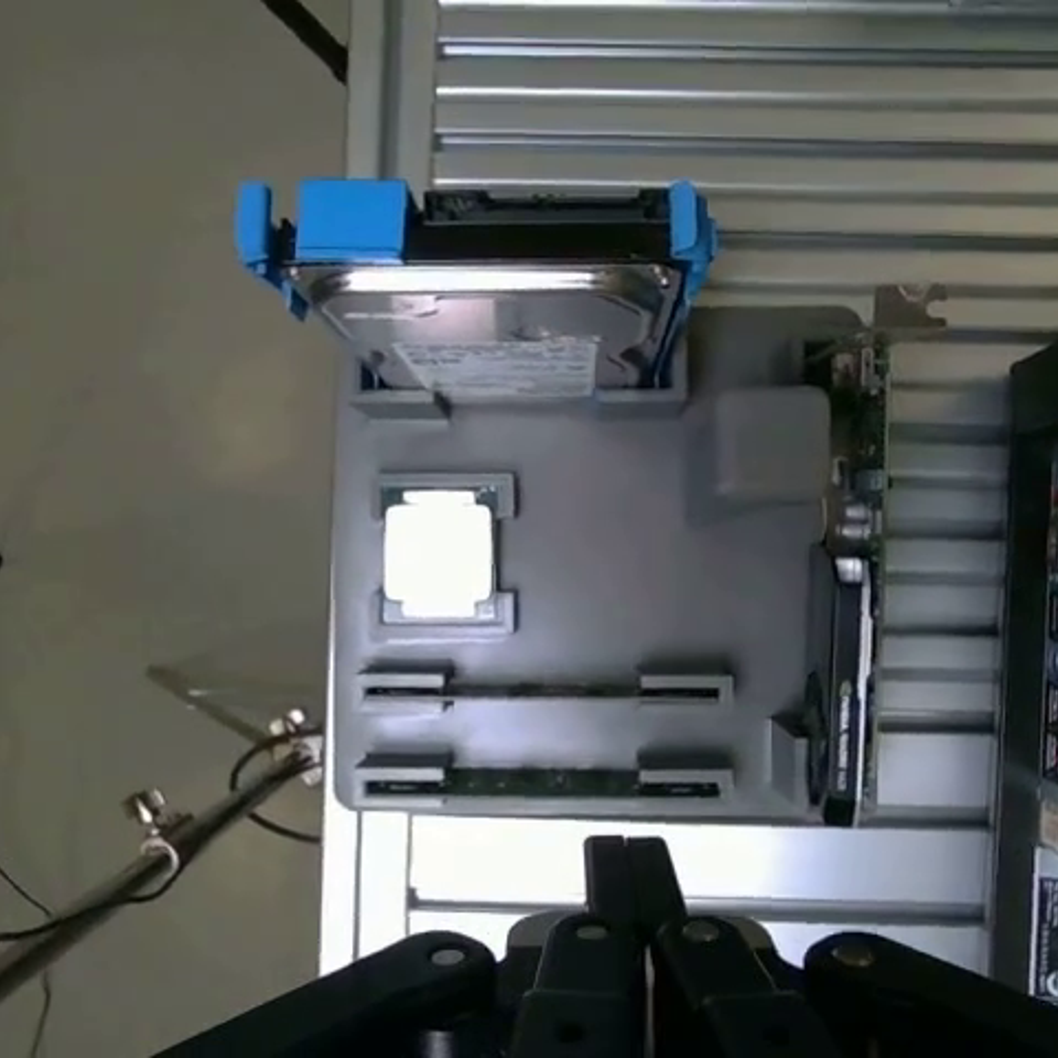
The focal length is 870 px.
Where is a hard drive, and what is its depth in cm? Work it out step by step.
Location: (468, 296)
Edges: (280, 289), (692, 296)
Span in pixels = sqrt((692 - 280)^2 + (296 - 289)^2) = 412 px
Physical span ≈ 10.9 cm
Distance from the camera = focal length * physical span / span in pixels = 870 * 10.9 / 412 = 23.0 cm
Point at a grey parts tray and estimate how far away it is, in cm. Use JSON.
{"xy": [631, 563], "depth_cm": 35.4}
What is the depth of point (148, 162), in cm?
127.5
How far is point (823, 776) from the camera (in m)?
0.289
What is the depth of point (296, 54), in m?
1.268
